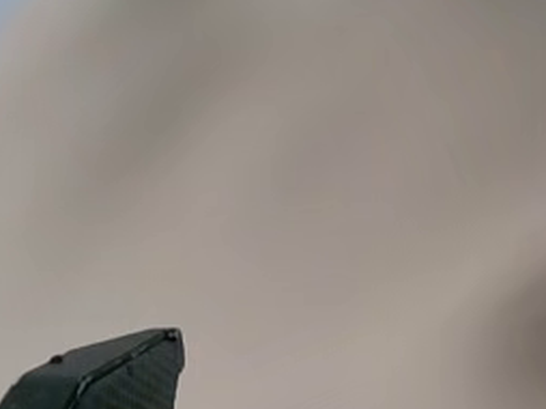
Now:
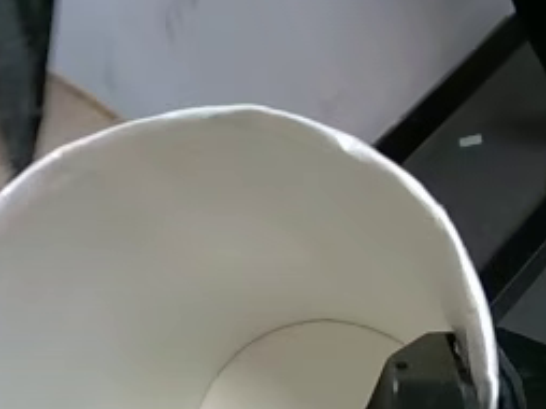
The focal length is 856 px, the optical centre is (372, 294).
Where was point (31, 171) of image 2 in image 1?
moved
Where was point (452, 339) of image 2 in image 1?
on the gripper
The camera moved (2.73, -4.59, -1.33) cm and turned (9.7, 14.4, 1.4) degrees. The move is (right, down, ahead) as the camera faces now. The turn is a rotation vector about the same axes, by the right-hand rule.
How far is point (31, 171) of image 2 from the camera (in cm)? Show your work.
In image 1: it moved, so can't triangulate
Estimated depth: about 10.2 cm
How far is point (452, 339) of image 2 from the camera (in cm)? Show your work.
In image 1: it moves with the camera, so can't triangulate
Estimated depth: about 8.9 cm
